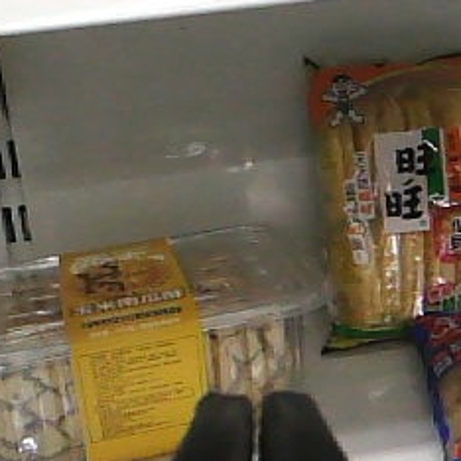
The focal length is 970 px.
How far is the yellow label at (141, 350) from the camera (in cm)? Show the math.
Physical size: about 7.1 cm
Edges: (72, 362), (203, 340)
Size in pixels = sqrt((203 - 72)^2 + (362 - 340)^2) = 133 px
Distance from the camera = focal length * physical size / size in pixels = 970 * 7.1 / 133 = 51.8 cm
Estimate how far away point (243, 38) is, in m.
0.70
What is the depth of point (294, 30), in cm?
70.7
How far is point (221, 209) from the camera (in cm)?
73.7
